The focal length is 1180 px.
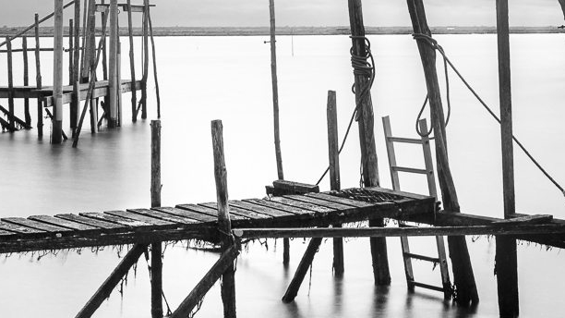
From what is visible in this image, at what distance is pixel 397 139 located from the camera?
12.6 meters

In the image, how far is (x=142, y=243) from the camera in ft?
31.6

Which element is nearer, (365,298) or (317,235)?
(317,235)

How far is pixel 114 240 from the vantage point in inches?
357

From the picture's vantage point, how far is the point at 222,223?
372 inches

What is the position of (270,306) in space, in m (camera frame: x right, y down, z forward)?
(-0.12, 1.49, 11.90)

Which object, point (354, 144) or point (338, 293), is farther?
point (354, 144)

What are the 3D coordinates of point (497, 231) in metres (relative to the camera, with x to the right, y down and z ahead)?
(1.90, 0.64, 10.43)

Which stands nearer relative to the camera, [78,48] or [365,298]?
[365,298]

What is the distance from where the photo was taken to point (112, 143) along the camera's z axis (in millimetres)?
28742

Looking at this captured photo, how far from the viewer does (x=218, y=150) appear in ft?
32.2

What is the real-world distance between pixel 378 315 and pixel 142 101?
2546 cm

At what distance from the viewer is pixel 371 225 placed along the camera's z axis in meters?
11.3

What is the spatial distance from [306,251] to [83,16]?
76.8ft

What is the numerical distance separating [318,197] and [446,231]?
1.43 metres

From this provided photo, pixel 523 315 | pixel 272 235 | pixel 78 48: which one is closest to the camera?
pixel 272 235

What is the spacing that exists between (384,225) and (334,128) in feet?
3.83

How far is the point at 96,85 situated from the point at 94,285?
19540 mm

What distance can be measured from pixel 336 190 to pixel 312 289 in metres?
1.47

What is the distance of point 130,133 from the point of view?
31.5 m

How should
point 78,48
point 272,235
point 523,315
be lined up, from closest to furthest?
point 272,235 → point 523,315 → point 78,48

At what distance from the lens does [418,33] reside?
11.6 meters

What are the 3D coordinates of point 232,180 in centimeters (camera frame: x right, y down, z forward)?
(-98, 42, 2299)
